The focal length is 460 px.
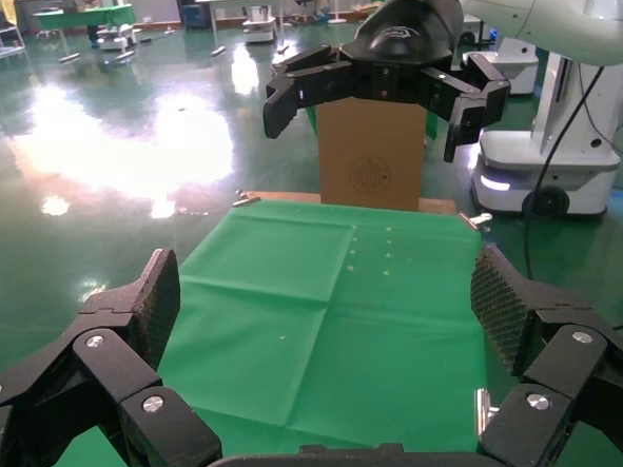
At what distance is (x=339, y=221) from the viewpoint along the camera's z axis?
1099 mm

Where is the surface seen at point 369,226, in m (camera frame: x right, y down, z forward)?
(0.135, -0.017, 1.087)

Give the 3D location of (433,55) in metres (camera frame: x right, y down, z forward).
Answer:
(0.082, -0.120, 0.311)

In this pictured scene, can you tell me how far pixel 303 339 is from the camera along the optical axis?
2.536 feet

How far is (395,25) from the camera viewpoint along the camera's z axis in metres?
0.314

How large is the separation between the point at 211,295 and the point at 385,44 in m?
0.642

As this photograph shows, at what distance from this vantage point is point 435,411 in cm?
66.5

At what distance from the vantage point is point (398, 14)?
32.1cm

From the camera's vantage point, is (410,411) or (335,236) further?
(335,236)

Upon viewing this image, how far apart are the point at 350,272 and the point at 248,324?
249 millimetres

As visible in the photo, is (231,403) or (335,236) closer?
(231,403)

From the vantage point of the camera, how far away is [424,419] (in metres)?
0.653

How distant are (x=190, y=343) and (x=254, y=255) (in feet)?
0.877

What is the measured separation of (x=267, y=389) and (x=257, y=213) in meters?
0.518

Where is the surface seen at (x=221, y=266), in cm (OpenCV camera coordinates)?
(-18.3, 6.7, 93.0)

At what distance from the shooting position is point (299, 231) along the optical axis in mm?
1056

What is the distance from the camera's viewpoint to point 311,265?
950mm

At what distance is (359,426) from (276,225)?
0.543 metres

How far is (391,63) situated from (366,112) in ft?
3.954

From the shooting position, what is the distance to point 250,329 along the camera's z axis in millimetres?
785

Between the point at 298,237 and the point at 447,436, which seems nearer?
the point at 447,436
